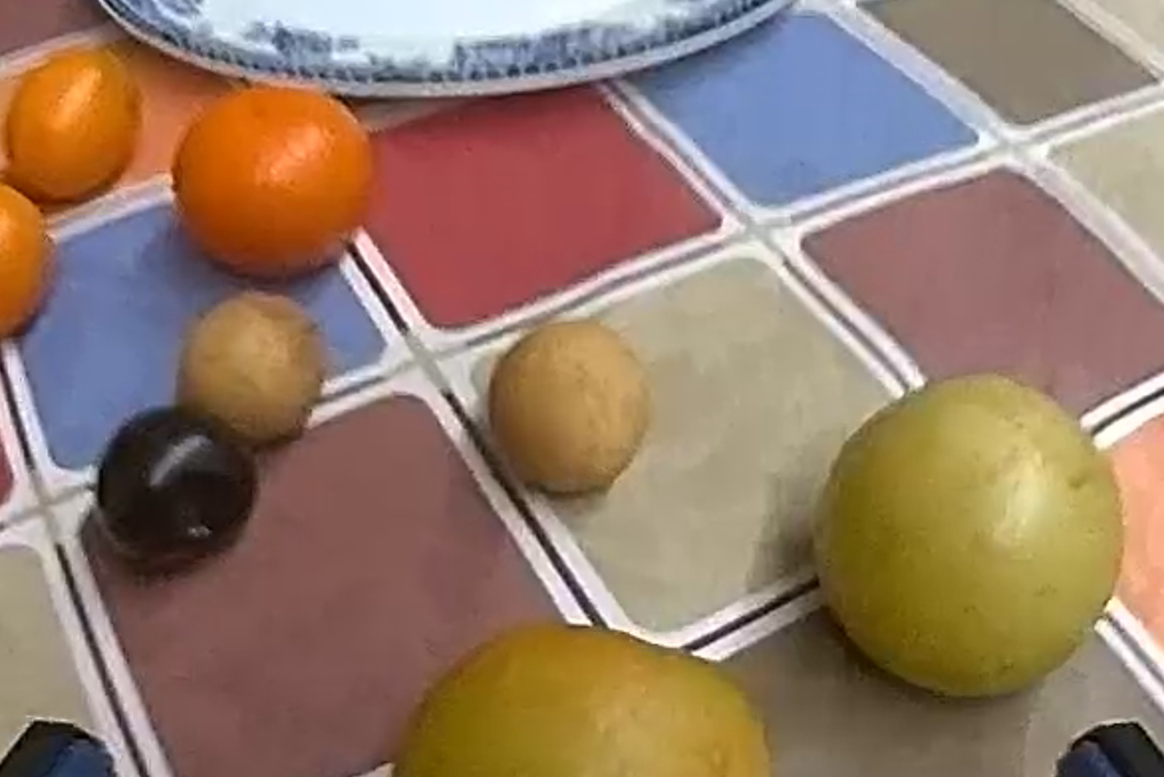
(1) Considering the gripper fingers open to 0.021 m, is the paler green fruit at pixel 968,513 too wide to fit between them?
Solution: Yes
(2) Should the paler green fruit at pixel 968,513 be moved right or left so that it lands in the horizontal middle of the photo?
Solution: left
